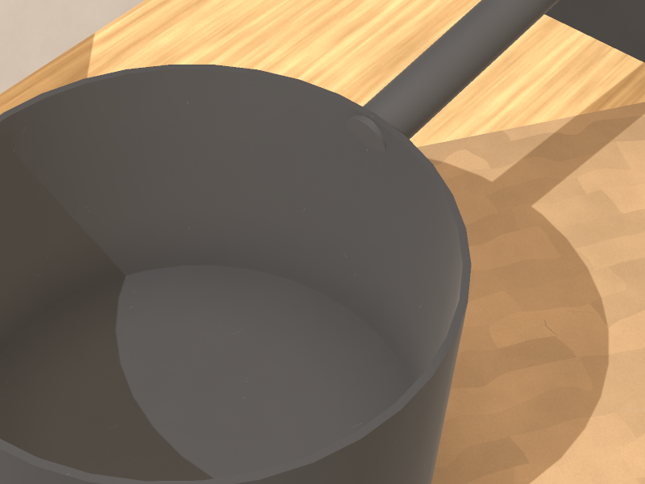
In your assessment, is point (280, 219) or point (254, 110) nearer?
point (254, 110)

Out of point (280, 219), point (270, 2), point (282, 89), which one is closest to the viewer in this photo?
point (282, 89)

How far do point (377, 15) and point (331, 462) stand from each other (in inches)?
15.28

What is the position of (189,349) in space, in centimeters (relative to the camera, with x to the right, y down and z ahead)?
(-5.7, 4.6, 60.5)

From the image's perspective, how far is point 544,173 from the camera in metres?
0.693

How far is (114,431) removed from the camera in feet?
1.884

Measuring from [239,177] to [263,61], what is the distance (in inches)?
6.35

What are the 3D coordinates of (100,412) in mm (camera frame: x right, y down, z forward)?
(-91, 70, 580)

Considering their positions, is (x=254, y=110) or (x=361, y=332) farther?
(x=361, y=332)

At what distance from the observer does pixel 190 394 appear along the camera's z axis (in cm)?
58.8

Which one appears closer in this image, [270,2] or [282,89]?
[282,89]

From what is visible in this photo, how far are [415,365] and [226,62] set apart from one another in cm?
23.2

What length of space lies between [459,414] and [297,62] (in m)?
0.238

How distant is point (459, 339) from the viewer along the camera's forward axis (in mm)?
488

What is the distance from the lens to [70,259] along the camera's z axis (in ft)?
1.997

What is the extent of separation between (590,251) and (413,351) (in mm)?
120

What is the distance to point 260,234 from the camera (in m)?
0.621

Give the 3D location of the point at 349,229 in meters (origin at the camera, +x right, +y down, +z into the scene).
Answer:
(0.011, -0.005, 0.591)

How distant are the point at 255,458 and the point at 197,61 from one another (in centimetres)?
25.6

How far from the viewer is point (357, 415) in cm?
58.4

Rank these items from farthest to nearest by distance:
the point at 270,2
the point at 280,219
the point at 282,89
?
the point at 270,2
the point at 280,219
the point at 282,89

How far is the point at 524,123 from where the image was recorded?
71.9cm

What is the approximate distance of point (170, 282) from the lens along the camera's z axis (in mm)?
631
